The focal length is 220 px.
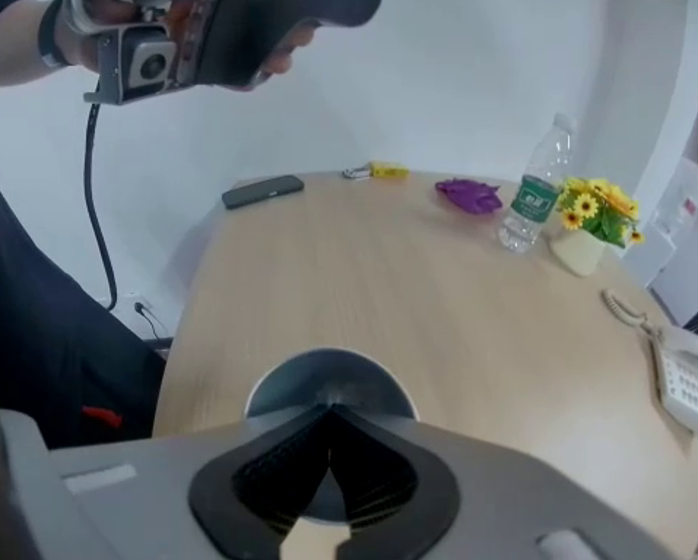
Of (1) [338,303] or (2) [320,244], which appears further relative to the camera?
(2) [320,244]

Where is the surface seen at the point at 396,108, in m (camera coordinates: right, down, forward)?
(0.123, -0.429, 0.483)

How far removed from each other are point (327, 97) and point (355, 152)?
0.507 ft

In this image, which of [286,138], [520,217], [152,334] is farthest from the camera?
[152,334]

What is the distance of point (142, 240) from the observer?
535mm

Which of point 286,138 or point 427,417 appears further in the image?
point 286,138

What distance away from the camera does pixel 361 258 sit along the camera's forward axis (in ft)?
1.00

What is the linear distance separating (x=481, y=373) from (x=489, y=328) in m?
0.06

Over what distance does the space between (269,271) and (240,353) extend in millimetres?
119

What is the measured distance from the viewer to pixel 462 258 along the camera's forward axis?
32.0 cm

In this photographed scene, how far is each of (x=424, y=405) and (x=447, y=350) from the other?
6.5cm

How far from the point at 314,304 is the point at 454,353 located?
0.514ft

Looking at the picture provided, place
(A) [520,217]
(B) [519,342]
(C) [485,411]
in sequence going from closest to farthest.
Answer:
(C) [485,411] → (B) [519,342] → (A) [520,217]

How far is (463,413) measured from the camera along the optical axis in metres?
0.16

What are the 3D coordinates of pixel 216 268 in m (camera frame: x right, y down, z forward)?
(-0.184, -0.019, 0.278)

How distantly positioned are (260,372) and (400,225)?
0.31 m

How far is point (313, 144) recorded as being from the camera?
50.9 cm

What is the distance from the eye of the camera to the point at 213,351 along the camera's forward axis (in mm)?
189

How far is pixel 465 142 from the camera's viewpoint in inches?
22.36

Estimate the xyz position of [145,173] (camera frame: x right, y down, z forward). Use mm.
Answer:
(-530, -299, 423)

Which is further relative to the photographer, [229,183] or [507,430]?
[229,183]

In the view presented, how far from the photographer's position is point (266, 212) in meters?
0.39

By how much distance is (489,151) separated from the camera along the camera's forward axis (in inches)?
23.37
